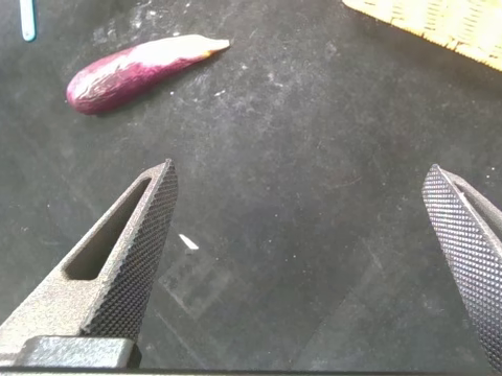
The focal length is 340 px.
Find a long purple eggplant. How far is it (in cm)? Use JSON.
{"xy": [104, 87], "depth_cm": 33.5}
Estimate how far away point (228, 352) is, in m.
0.268
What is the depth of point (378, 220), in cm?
26.7
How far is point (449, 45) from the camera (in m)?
0.290
